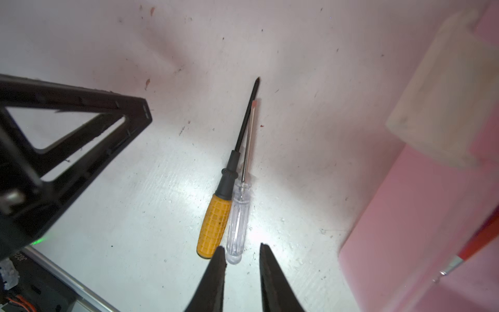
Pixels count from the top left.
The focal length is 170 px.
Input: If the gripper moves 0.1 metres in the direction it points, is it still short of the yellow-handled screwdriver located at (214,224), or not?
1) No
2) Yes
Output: 1) No
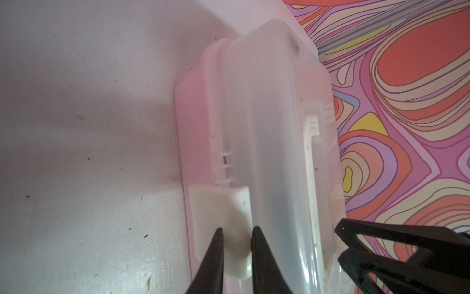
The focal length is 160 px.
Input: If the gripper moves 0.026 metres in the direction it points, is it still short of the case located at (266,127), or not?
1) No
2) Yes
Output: 2) Yes
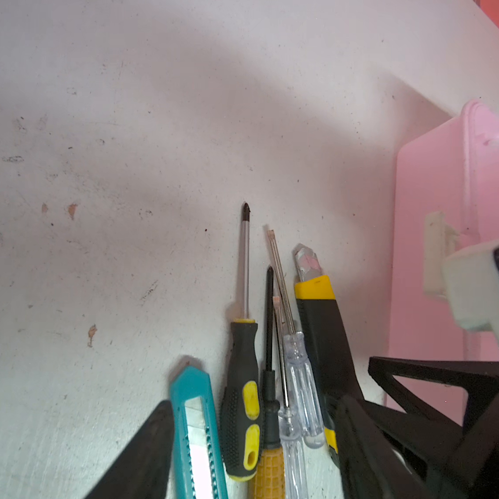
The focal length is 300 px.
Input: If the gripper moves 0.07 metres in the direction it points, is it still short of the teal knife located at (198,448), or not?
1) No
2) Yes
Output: 1) No
